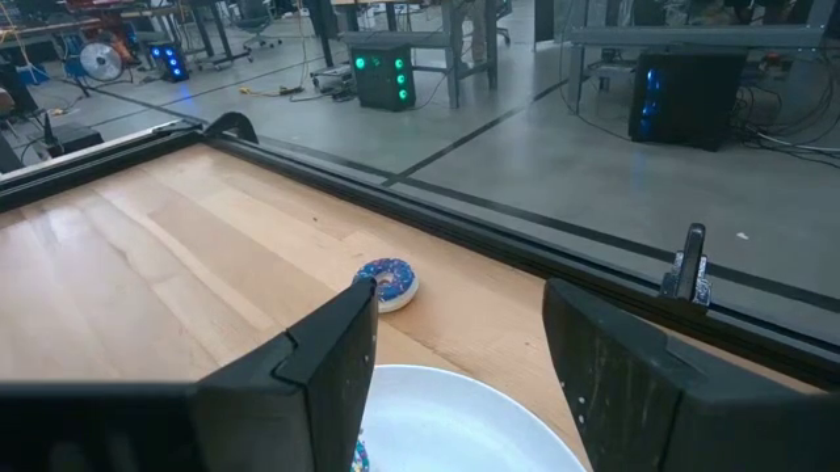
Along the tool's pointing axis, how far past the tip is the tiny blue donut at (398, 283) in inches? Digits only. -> 7.0
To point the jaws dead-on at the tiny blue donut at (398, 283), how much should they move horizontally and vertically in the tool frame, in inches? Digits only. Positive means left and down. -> [1.0, 3.3]
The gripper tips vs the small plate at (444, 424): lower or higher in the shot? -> higher
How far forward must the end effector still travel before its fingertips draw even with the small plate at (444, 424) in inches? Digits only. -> 2.6
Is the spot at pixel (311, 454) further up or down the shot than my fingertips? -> down
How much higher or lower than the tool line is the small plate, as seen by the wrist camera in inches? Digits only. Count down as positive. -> 4.1
